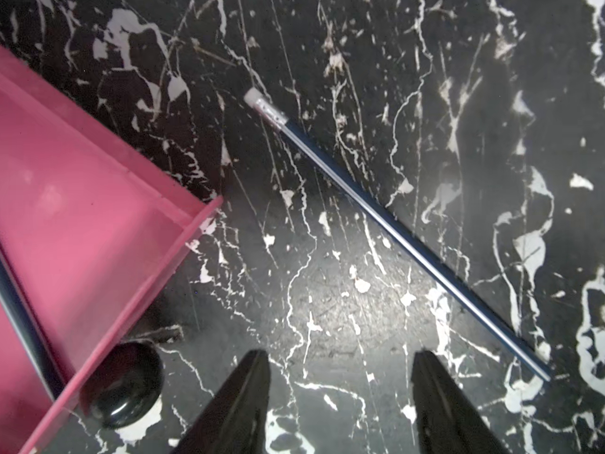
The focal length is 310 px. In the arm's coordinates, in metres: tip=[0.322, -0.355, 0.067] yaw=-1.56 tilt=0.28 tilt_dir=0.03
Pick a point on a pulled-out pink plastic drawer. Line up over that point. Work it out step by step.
Pulled-out pink plastic drawer: pixel (92, 218)
Spot straight below the gripper: (344, 281)
Offset right in the picture ≈ -0.110 m
Offset up in the picture ≈ 0.031 m
Picture right, in the arm's axes = (cos(yaw), sin(yaw)) = (cos(-1.56), sin(-1.56)) = (0.011, -1.000)
Picture up, in the arm's axes = (-sin(yaw), cos(yaw)) = (1.000, 0.011)
Move = offset right * picture right + offset up * picture up = -0.110 * (0.011, -1.000) + 0.031 * (1.000, 0.011) = (0.030, 0.110) m
Goal = tip + move = (0.322, -0.355) + (0.030, 0.110) = (0.352, -0.245) m
Length of the move = sqrt(0.030^2 + 0.110^2) = 0.114 m
Already lined up (within 0.02 m)? 0.114 >= 0.02, so no
